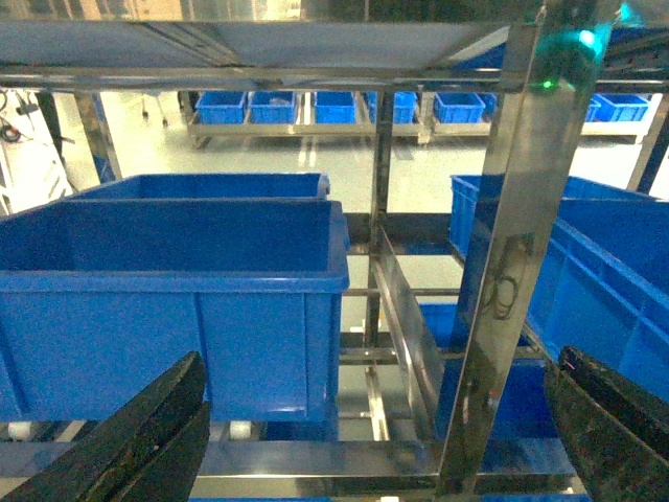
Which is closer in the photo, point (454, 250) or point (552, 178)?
point (552, 178)

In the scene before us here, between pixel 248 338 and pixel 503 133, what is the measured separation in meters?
0.285

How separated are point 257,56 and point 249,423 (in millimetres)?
370

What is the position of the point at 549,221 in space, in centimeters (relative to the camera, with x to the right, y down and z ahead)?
(12.6, -2.5, 25.9)

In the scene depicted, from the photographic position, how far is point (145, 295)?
0.383 meters

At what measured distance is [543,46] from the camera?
20.9cm

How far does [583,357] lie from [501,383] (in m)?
0.261

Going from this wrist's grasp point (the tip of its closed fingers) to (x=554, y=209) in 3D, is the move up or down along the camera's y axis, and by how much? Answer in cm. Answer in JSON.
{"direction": "up", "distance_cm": 5.4}

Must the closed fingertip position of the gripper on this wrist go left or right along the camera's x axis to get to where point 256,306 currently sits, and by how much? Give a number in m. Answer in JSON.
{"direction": "left", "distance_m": 0.089}

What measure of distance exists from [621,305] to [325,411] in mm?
309

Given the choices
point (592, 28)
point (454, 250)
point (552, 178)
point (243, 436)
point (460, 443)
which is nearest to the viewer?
point (592, 28)

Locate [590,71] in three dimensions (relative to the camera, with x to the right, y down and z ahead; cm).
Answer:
(12.5, -9.7, 21.3)

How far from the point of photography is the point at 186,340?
1.337ft

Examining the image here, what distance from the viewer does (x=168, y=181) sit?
3.378 feet

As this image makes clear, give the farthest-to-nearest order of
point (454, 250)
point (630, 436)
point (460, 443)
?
point (454, 250), point (460, 443), point (630, 436)

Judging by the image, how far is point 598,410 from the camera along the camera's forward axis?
0.083 metres

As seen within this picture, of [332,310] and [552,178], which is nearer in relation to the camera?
[552,178]

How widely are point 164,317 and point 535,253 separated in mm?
322

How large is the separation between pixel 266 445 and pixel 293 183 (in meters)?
0.685

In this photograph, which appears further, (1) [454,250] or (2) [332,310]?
(1) [454,250]

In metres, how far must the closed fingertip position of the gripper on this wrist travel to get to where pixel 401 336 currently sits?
0.604

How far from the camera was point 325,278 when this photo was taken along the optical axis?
1.223 feet

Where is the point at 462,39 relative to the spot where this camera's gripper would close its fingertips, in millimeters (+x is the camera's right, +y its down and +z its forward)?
(68, -168, 173)

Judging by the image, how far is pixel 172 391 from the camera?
82 mm

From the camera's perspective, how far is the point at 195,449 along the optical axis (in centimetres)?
9.5

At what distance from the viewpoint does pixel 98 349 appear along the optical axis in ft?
1.368

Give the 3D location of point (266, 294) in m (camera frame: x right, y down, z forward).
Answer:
(-0.070, 0.030, 0.383)
